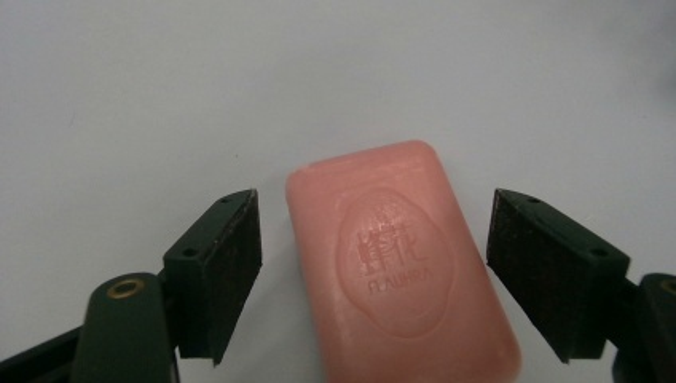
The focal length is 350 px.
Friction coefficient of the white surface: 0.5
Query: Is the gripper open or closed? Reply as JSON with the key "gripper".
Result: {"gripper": "open"}
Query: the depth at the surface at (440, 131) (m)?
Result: 0.150 m
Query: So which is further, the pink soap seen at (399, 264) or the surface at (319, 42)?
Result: The surface at (319, 42)
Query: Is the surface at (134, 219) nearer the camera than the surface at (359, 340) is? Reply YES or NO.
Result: NO
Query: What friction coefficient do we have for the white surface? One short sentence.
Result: The white surface's friction coefficient is 0.5.
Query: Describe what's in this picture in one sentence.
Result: A pink bar of soap with an embossed oval logo lies on a plain white surface, with a dark gripper finger on either side.
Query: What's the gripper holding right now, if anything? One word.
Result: Nothing
